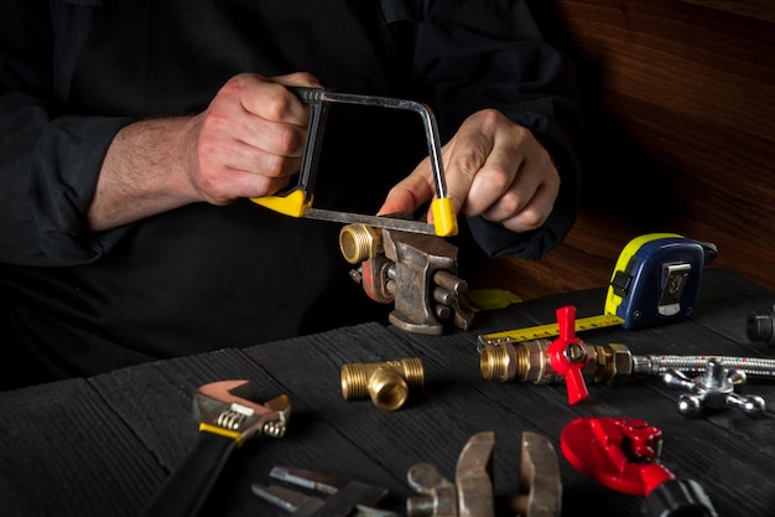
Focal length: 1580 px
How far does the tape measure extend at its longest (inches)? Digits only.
7.2
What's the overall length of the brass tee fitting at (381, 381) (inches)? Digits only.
2.1
